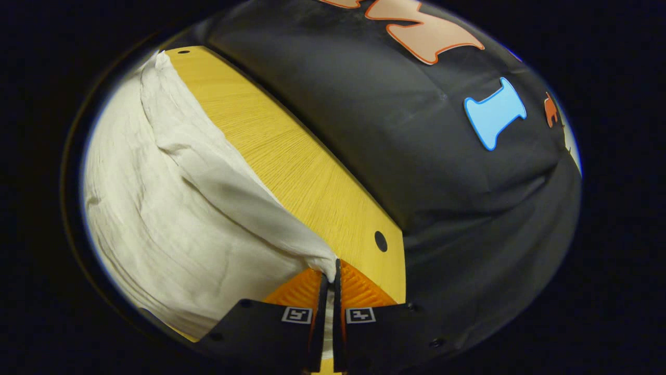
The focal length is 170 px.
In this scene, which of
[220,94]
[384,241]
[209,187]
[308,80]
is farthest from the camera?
[384,241]

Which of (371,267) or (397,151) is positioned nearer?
(371,267)

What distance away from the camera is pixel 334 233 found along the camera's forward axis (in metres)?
0.254

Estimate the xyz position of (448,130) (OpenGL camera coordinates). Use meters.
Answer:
(0.258, 0.155, -0.290)

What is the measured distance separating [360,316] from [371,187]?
40.1 centimetres

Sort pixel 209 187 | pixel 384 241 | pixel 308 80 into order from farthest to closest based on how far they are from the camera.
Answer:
pixel 384 241, pixel 308 80, pixel 209 187

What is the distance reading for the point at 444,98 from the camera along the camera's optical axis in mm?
248

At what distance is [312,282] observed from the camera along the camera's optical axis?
0.094 metres

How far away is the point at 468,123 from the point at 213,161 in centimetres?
47.8

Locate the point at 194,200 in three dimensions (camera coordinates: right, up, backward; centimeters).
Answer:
(-12.0, -0.9, -10.6)

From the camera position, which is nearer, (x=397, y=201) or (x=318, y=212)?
(x=318, y=212)

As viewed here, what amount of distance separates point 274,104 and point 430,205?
52.1 centimetres

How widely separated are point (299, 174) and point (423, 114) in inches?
11.43

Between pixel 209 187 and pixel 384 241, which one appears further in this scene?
pixel 384 241

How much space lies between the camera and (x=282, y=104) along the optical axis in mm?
359

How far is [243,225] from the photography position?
0.130 m

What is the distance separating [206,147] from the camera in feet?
0.424

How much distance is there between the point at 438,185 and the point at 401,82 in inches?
11.77

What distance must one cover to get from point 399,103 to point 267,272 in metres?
0.377

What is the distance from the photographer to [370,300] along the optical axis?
0.073 meters

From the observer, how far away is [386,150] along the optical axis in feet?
1.150

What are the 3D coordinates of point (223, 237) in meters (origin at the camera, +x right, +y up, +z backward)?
(-0.093, -0.043, -0.113)

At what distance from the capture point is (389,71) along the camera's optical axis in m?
0.239
